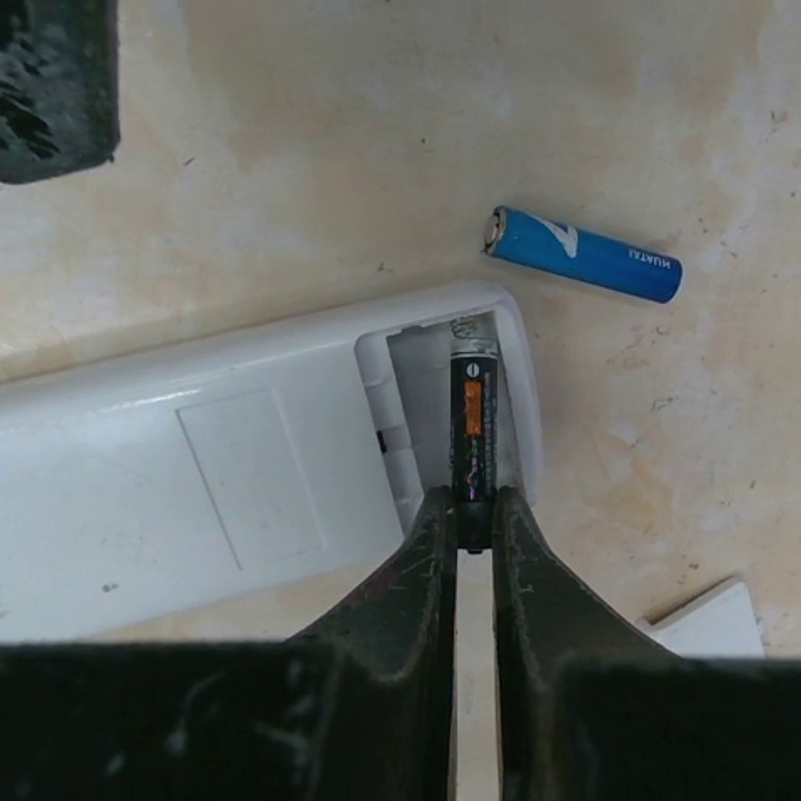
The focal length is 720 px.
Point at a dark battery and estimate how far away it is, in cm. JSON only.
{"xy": [473, 351], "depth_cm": 14.4}
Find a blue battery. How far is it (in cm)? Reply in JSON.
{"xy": [538, 242], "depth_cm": 14.5}
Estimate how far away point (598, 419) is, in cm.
17.6
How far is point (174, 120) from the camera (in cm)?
12.9
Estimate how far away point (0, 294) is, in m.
0.13
